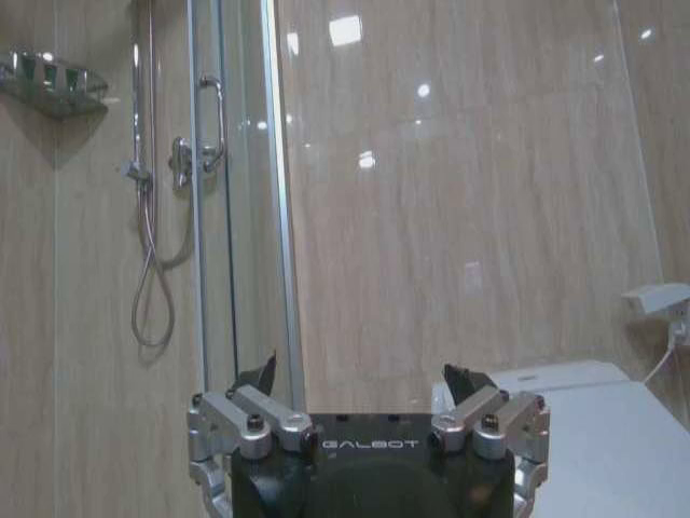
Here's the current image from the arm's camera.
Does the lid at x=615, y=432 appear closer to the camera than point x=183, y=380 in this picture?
yes
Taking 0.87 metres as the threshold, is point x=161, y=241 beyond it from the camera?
yes
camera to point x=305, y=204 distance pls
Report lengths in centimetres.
around 116.7 centimetres
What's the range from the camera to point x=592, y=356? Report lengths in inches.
around 38.4 inches
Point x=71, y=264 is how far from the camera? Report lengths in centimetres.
around 121.3 centimetres
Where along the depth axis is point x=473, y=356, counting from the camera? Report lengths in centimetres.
around 104.1 centimetres
